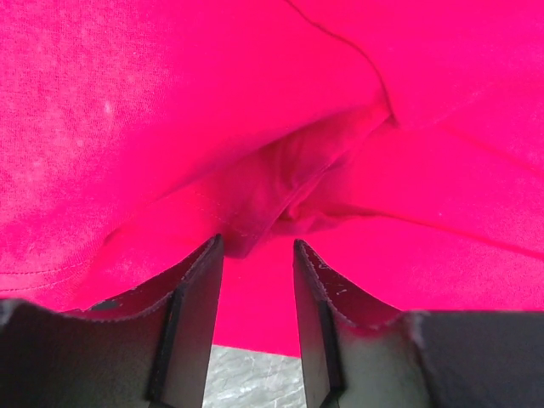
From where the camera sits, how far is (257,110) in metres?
0.13

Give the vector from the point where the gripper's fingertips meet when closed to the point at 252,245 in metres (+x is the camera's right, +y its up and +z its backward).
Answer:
(-0.003, -0.002, -0.017)

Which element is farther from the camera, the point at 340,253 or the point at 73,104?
the point at 340,253

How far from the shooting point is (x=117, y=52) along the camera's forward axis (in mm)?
118

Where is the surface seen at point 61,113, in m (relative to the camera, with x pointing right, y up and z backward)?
(-0.079, 0.035, -0.125)

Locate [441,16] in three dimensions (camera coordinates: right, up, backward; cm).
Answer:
(6.6, 7.4, -12.8)

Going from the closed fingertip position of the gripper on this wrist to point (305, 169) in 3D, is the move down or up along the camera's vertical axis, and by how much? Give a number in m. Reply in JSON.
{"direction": "up", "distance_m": 0.034}

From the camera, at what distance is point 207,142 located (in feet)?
0.42

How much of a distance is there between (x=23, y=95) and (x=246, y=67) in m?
0.08

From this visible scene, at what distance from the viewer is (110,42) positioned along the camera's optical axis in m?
0.12

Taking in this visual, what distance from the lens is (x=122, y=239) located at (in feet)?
0.52

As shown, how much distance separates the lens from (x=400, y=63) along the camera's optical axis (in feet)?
0.42

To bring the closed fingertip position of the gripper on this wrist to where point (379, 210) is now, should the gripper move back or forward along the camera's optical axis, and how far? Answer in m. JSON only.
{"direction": "forward", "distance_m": 0.027}

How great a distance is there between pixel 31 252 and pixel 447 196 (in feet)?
0.64

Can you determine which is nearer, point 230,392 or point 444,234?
point 444,234

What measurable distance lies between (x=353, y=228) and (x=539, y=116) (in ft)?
0.35

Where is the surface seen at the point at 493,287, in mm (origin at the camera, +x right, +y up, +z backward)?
(146, -54, -216)

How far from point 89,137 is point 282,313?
0.14m

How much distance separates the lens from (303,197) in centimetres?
16.1

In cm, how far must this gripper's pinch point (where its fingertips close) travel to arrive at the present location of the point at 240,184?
2.9

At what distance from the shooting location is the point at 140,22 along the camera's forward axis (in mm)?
115

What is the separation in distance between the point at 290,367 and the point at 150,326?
18.6cm

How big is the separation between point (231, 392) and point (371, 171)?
0.17m

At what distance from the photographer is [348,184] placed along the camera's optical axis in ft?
0.55

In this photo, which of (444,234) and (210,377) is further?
(210,377)

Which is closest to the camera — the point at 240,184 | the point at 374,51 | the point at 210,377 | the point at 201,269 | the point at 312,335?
the point at 312,335

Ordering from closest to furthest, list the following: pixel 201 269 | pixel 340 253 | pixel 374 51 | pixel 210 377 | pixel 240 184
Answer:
pixel 201 269 → pixel 374 51 → pixel 240 184 → pixel 340 253 → pixel 210 377
